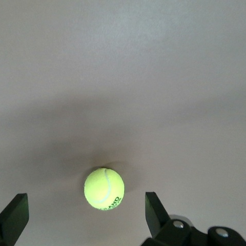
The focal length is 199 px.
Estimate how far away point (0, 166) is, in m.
0.35
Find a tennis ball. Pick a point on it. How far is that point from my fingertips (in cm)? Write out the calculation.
Where the fingertips would meet: at (87, 196), depth: about 16.4 cm
Tennis ball: at (104, 187), depth: about 30.5 cm
Ahead = object depth - fingertip depth = 30.5 - 16.4 = 14.1 cm
Right of the fingertips: about 1.7 cm
Down from the fingertips: about 3.9 cm
Straight-line distance = sqrt(ahead^2 + right^2 + down^2) = sqrt(14.1^2 + 1.7^2 + 3.9^2) = 14.7 cm
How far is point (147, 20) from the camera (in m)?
0.29
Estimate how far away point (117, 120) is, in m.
0.33
